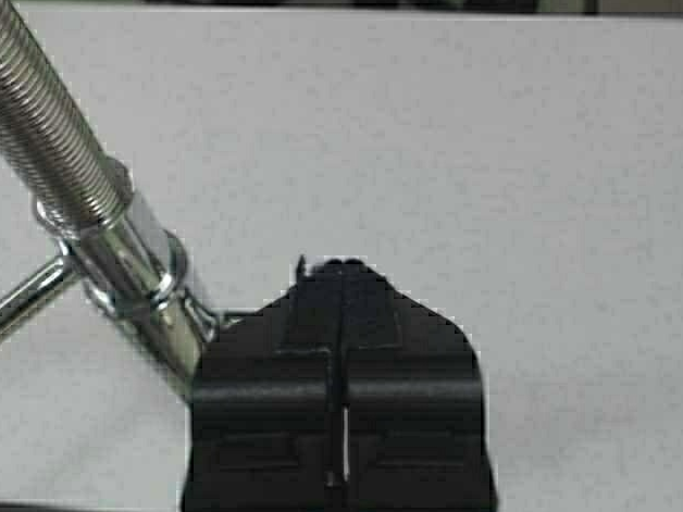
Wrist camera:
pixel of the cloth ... Not visible
